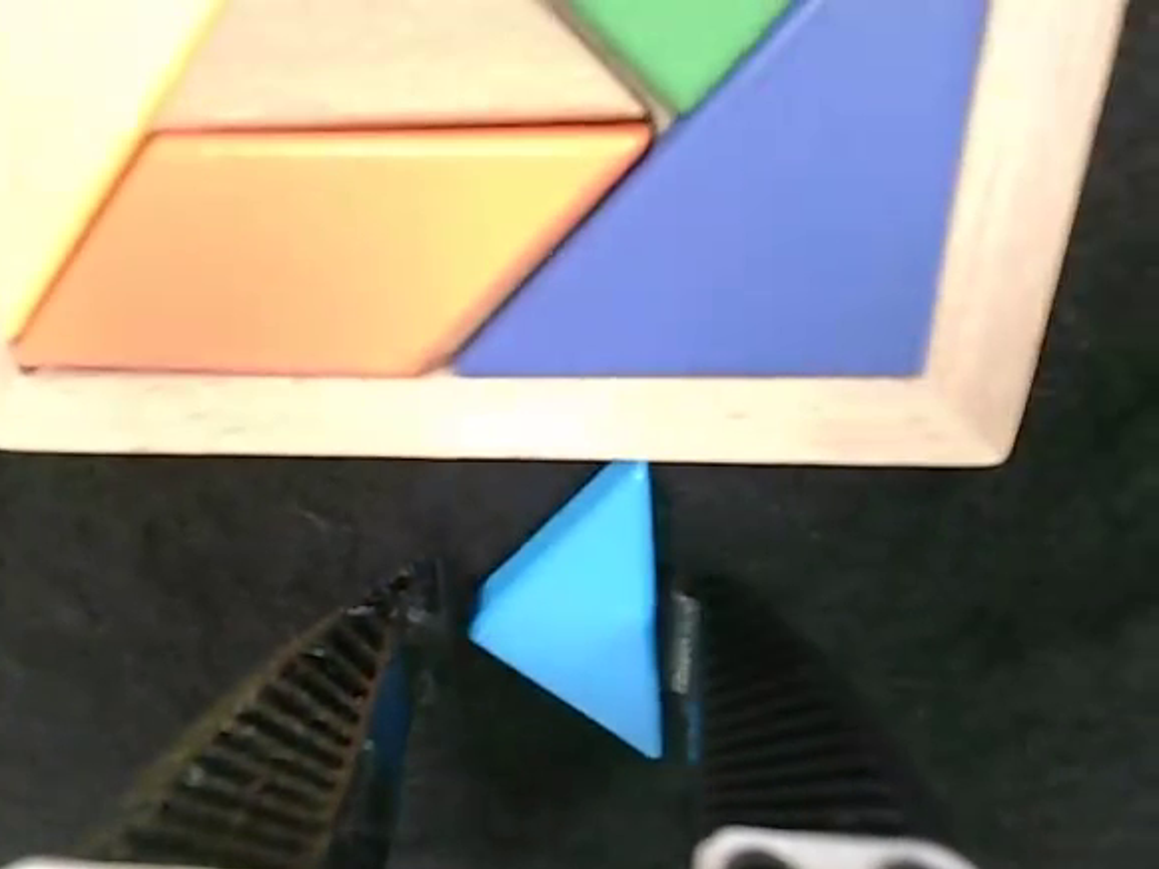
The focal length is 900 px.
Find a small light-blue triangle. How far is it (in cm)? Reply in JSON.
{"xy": [585, 610], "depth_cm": 12.8}
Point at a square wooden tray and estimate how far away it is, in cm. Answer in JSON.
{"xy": [479, 417], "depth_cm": 11.7}
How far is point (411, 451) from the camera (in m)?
0.121
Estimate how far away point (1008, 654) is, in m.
0.125
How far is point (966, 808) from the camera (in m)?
0.140
